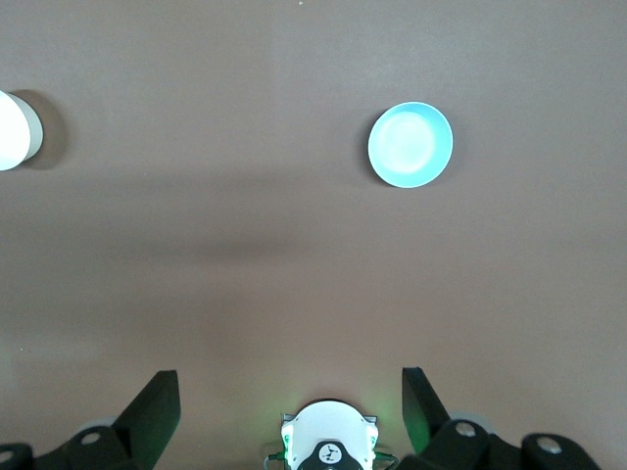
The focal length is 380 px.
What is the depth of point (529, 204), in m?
0.597
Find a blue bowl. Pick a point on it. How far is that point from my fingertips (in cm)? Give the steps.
Where the fingertips would meet: at (290, 374), depth ≈ 16.4 cm
Blue bowl: at (410, 145), depth ≈ 57.5 cm
Ahead = object depth - fingertip depth = 57.5 - 16.4 = 41.1 cm
Right of the fingertips ≈ 15.5 cm
Down from the fingertips ≈ -19.8 cm
Straight-line distance = √(ahead² + right² + down²) = √(41.1² + 15.5² + (-19.8)²) = 48.2 cm
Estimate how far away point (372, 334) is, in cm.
67.8
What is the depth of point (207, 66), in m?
0.554
